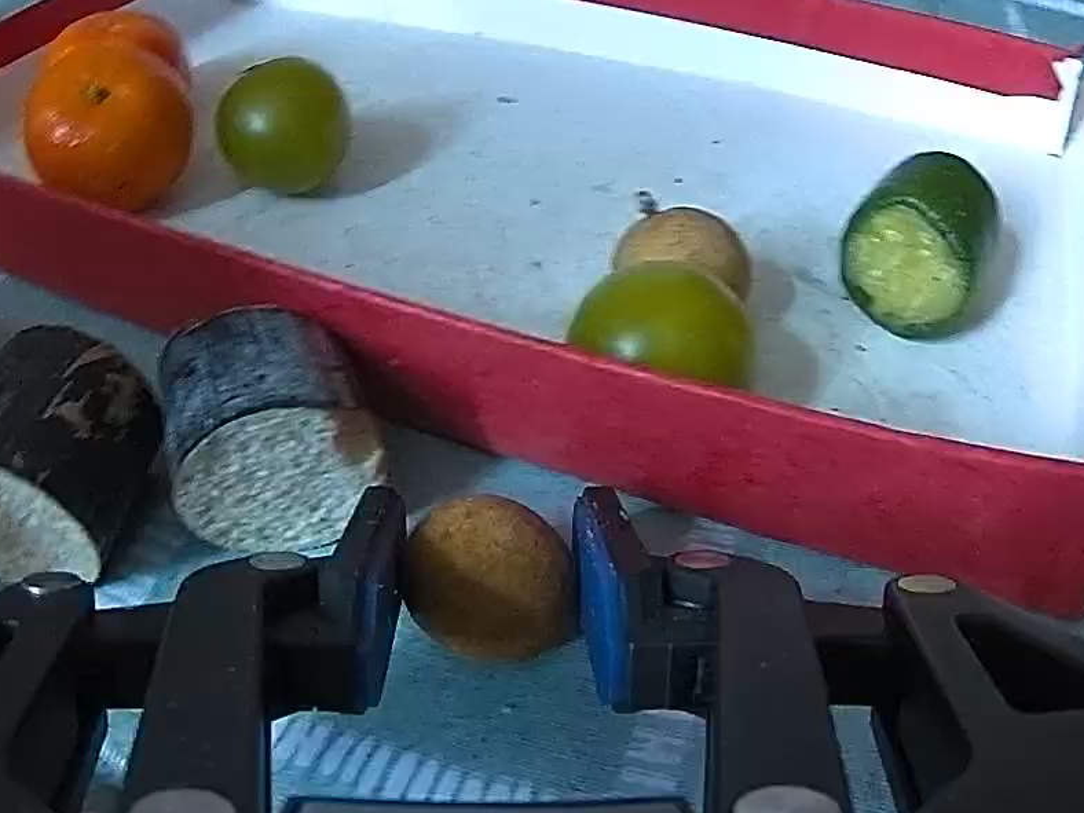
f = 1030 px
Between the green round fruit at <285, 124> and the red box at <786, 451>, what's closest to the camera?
the red box
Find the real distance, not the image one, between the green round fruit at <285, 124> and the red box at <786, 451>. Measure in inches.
about 5.7 in
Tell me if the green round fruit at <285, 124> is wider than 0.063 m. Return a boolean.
false
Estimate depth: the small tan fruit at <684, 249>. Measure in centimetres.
about 19.9 cm
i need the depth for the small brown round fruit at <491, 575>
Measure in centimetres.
about 13.2 cm
